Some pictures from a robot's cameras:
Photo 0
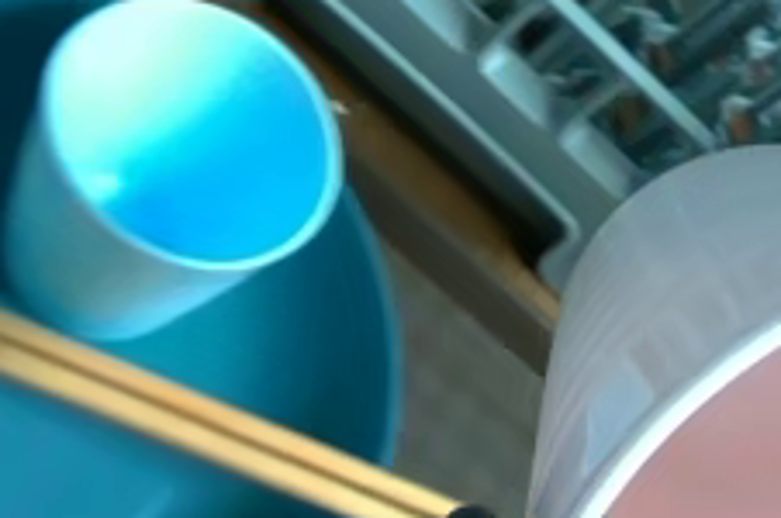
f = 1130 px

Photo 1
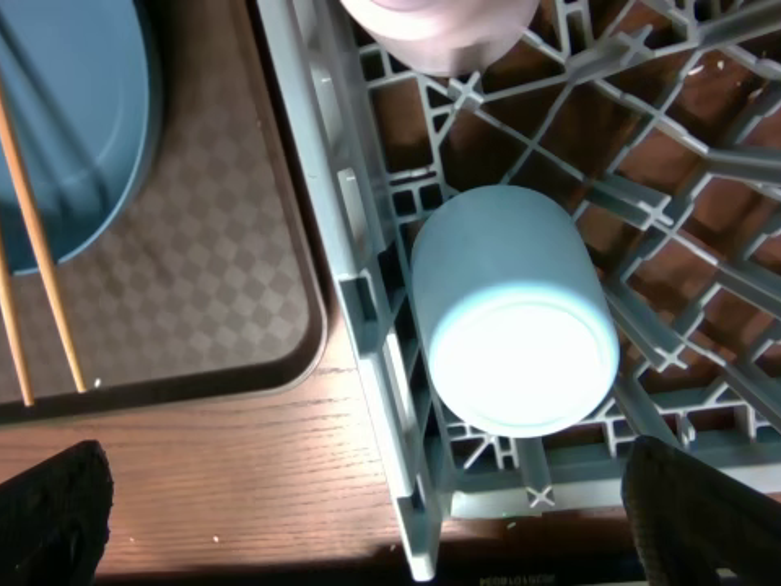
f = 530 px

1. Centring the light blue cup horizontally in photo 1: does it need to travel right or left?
left
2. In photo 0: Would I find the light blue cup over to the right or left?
left
